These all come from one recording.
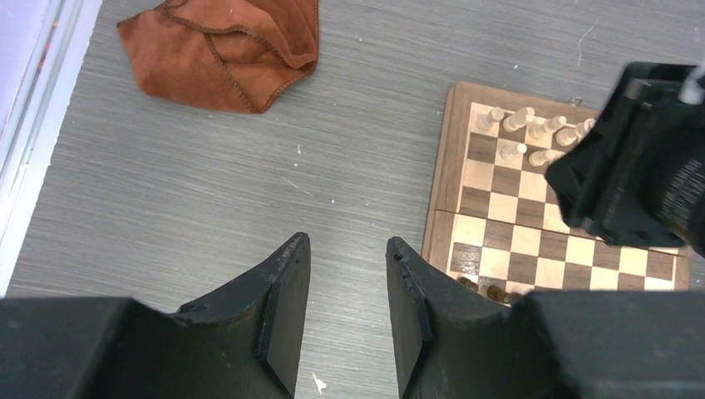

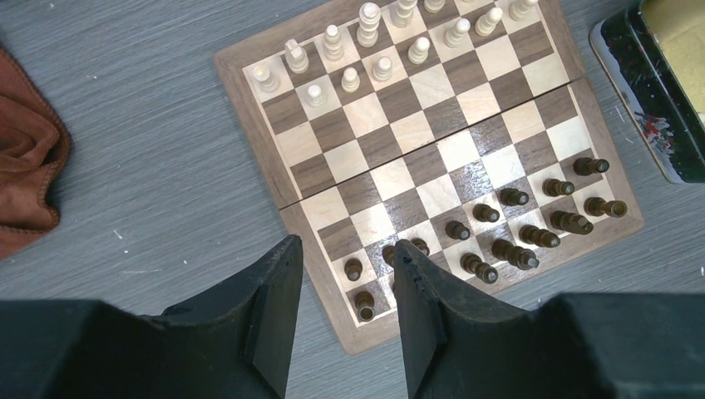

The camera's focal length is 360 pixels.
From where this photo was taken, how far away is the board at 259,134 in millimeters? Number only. 304
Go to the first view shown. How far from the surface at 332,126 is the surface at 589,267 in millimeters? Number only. 314
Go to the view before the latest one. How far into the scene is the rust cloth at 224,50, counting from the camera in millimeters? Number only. 349
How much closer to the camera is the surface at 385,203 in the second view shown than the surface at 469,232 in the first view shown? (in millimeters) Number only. 62
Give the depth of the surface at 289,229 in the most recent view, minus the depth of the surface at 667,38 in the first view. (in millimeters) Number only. -137
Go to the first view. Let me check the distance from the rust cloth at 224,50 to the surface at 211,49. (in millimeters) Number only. 13
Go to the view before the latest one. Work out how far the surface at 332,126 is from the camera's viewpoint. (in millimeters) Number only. 395
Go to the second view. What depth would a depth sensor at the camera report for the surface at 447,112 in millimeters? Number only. 305
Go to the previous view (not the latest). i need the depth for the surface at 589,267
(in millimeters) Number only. 378
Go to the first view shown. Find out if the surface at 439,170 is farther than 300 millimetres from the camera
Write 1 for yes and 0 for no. 1
